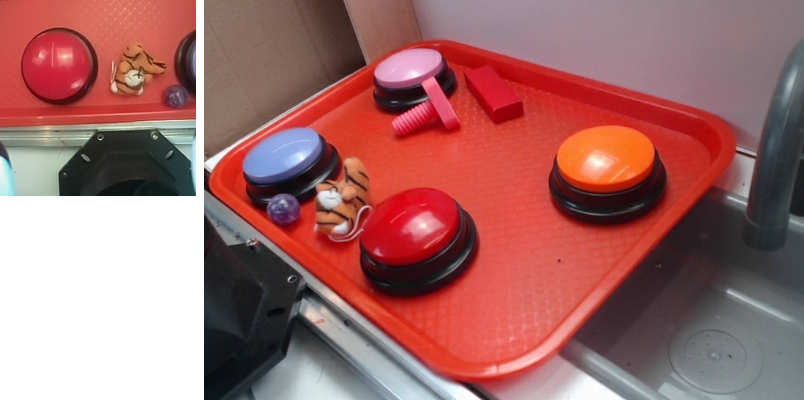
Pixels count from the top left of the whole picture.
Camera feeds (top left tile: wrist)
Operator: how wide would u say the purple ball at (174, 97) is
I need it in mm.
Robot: Roughly 25 mm.
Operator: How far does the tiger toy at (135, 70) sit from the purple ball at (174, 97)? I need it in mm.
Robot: I'd say 54 mm.
